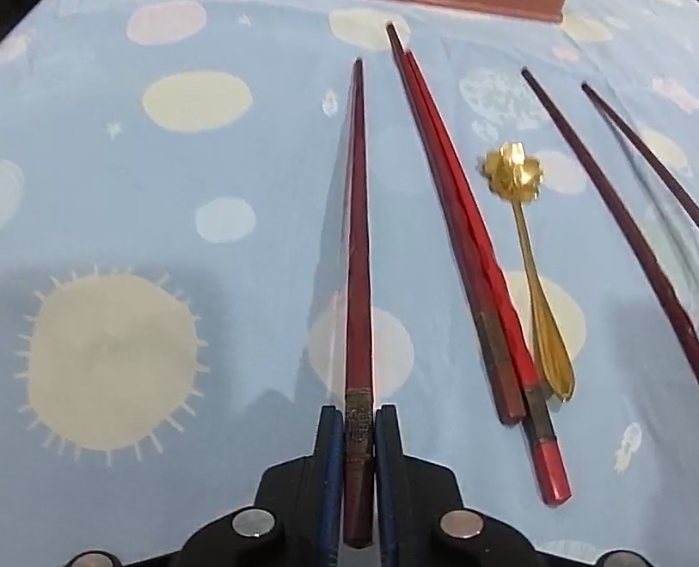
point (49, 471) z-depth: 133 millimeters
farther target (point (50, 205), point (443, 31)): point (443, 31)
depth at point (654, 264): 205 millimeters
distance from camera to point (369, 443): 119 millimeters
